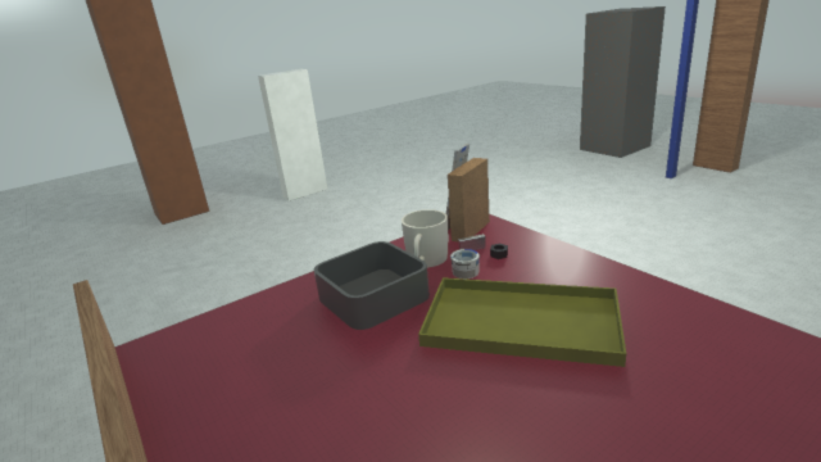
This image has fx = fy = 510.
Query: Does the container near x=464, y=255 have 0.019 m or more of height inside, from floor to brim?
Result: Yes
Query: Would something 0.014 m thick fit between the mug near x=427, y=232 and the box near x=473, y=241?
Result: Yes
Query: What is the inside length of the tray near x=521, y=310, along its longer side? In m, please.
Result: 0.273
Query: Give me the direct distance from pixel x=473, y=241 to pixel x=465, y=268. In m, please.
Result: 0.112
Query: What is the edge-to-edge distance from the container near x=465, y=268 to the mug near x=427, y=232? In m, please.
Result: 0.029
